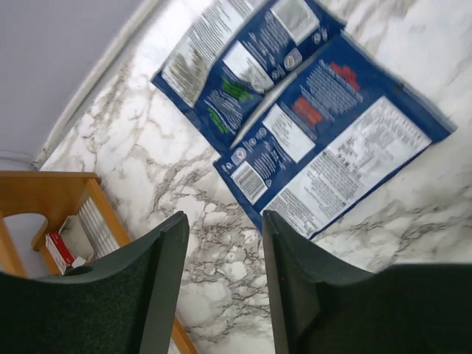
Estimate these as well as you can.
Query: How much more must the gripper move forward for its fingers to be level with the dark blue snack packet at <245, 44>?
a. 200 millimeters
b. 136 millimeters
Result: a. 200 millimeters
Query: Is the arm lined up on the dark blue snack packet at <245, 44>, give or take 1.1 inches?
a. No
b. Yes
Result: b. Yes
